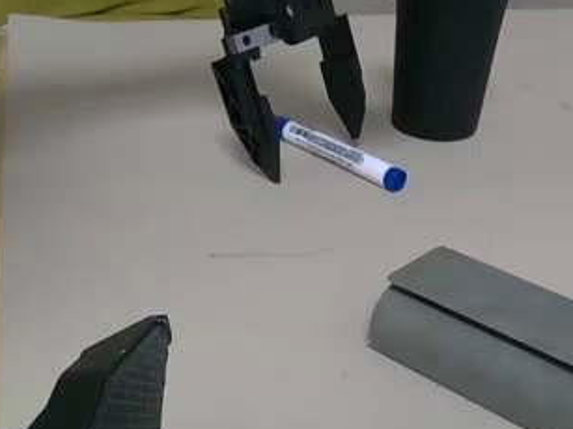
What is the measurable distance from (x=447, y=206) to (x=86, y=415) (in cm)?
35.5

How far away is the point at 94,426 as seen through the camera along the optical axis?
93 millimetres

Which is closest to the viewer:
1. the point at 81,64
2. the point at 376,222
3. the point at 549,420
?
the point at 549,420

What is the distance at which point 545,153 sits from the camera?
0.497 m

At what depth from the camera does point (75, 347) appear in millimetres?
306

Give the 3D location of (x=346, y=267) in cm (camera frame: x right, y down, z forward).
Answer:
(3.0, 2.7, 36.6)

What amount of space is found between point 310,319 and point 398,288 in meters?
0.048

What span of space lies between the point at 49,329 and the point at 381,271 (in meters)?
0.158

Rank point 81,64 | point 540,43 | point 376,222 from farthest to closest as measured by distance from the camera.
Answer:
point 540,43
point 81,64
point 376,222

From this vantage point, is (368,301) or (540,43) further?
(540,43)

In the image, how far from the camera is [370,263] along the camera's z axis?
1.210ft

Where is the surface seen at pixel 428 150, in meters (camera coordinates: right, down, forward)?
(0.095, -0.042, 0.494)

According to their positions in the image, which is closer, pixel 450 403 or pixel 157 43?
pixel 450 403

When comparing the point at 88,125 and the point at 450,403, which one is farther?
the point at 88,125

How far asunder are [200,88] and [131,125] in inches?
3.42

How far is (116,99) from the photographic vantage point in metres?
0.550

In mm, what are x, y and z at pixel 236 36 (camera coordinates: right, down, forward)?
(-26, -94, 406)

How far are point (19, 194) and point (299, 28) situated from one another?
7.14 inches

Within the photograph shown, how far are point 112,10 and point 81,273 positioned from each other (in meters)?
0.693

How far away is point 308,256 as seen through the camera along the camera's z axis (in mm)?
374

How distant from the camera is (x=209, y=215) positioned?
40.8 centimetres

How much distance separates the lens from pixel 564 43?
0.733 metres

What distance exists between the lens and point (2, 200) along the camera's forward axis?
0.414m
